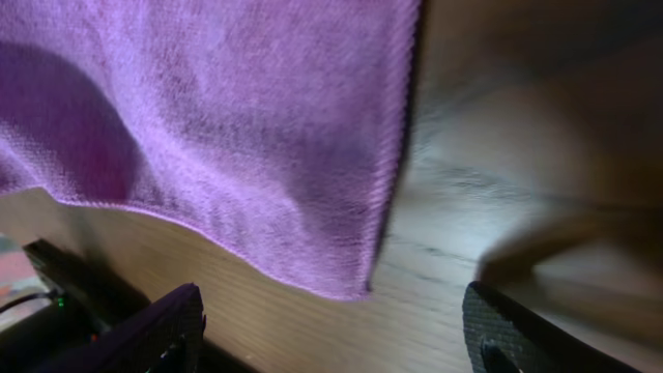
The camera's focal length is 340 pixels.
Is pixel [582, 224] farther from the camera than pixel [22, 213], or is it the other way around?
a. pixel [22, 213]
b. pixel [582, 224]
a
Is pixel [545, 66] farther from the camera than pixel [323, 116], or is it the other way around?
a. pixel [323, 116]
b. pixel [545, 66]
a
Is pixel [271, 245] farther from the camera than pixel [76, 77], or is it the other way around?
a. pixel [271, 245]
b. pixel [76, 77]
b
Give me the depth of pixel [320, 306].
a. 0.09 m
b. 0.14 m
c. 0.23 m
b
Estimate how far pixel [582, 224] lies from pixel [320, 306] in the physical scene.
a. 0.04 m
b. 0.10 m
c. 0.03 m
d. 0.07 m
b
